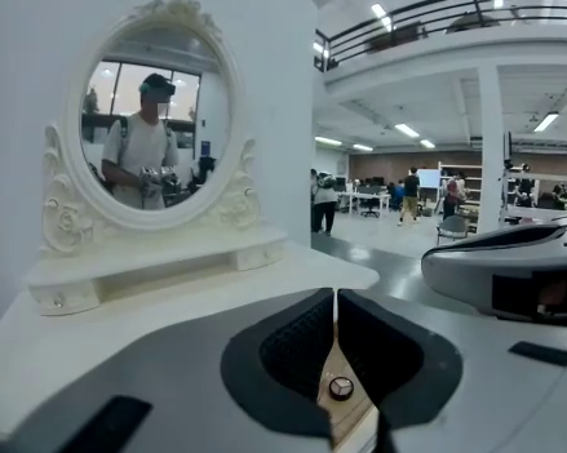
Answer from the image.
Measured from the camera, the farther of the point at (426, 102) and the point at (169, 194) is the point at (426, 102).
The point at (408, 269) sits 84.8 inches from the camera.
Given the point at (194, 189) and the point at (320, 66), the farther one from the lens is the point at (320, 66).
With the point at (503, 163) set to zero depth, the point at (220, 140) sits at -17.6 inches.
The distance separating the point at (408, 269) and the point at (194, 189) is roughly 98.8 inches.
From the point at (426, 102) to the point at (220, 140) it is 149.0 inches.
